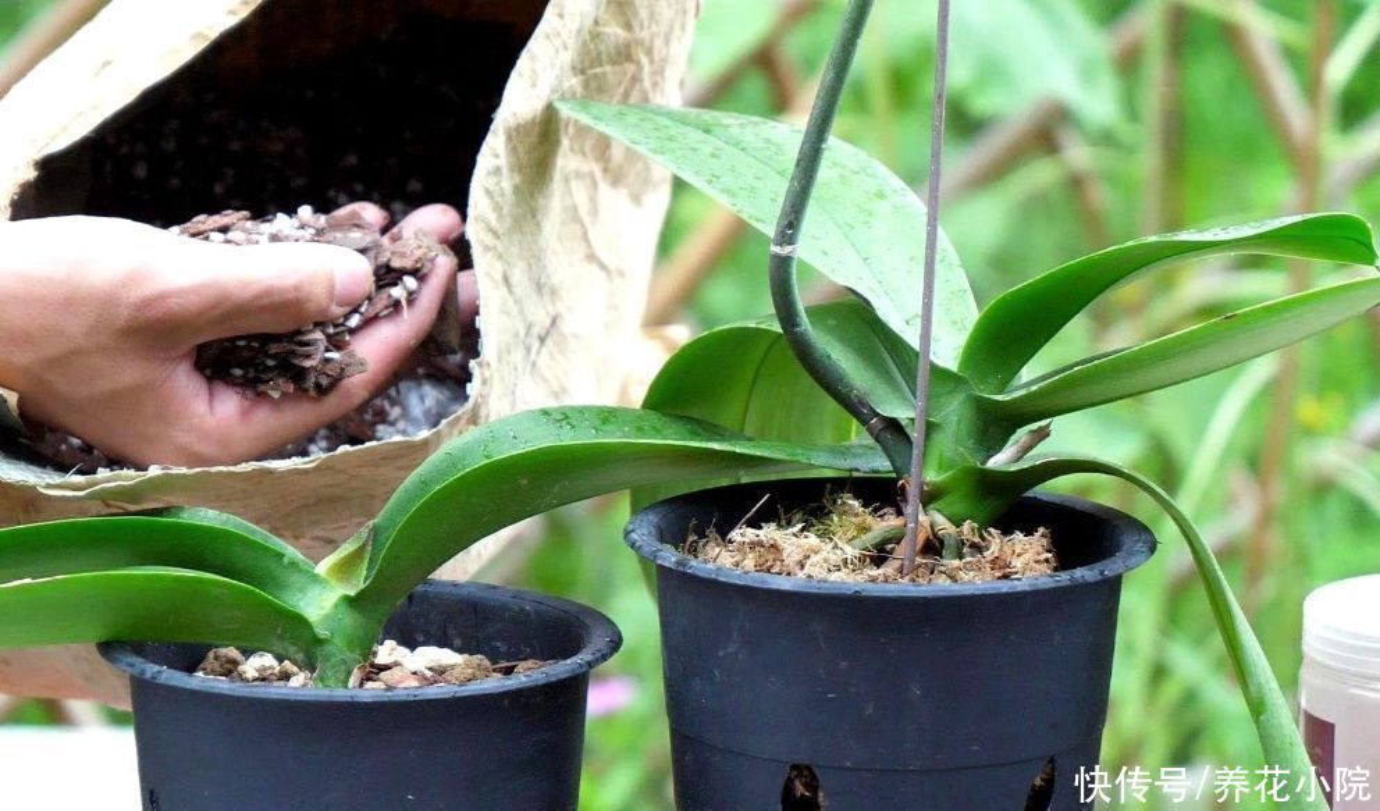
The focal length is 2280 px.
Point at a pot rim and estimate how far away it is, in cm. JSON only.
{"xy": [845, 589], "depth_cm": 56.2}
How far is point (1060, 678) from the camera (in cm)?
58.4
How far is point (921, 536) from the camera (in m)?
0.599
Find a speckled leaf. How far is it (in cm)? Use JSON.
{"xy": [838, 219], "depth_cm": 65.6}
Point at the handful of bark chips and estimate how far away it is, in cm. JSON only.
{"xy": [320, 340], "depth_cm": 63.0}
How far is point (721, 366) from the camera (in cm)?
66.6
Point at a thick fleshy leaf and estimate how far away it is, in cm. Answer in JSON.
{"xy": [561, 477], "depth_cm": 59.7}
